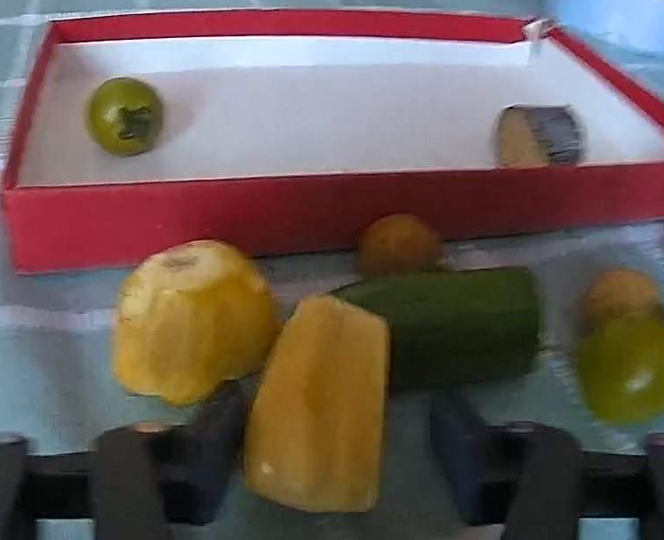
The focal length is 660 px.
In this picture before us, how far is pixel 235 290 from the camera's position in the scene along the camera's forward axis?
0.166 metres

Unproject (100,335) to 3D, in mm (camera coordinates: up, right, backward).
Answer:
(-20, -70, -192)

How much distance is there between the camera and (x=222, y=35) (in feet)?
1.169

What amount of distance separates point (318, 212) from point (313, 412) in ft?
0.337

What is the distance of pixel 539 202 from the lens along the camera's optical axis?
0.247 metres

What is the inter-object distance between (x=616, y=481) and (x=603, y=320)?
0.118m

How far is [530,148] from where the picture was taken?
28.0cm

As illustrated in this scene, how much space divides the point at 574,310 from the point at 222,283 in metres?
0.131

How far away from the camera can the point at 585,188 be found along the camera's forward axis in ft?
0.819

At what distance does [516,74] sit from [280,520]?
340 millimetres

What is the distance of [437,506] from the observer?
0.518ft

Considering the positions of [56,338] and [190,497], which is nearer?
[190,497]

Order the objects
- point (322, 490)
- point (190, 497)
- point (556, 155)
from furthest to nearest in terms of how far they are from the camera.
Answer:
point (556, 155), point (322, 490), point (190, 497)

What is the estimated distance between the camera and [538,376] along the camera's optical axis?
0.198 m

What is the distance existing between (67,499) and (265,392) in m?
0.052

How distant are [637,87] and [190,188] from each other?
26.5cm

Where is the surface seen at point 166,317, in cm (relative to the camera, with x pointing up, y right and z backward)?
(-1.2, -4.1, -16.1)

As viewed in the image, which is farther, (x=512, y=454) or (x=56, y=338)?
(x=56, y=338)

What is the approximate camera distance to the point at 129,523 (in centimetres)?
7.4

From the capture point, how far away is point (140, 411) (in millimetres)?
172

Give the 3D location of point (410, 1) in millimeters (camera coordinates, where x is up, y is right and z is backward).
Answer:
(240, 70, -556)

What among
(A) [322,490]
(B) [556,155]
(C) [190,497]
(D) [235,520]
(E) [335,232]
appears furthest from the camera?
(B) [556,155]

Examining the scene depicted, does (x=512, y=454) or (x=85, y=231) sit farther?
(x=85, y=231)
